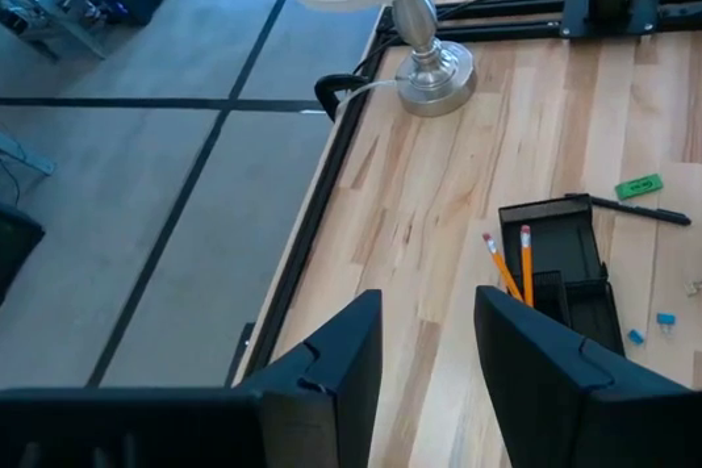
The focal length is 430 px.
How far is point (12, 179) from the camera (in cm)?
245.4
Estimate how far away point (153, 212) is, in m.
2.028
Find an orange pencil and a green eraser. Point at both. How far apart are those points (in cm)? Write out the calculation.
Orange pencil: pixel (527, 253), depth ≈ 40.1 cm
Green eraser: pixel (647, 184), depth ≈ 51.1 cm
Gap across the image ≈ 19.7 cm
Depth gap = 51.1 - 40.1 = 11.0 cm
Distance = √(gap across the image² + depth gap²) = √(19.7² + 11.0²) = 22.6 cm
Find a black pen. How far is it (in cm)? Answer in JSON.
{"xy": [659, 213], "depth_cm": 49.2}
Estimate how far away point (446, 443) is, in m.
0.472
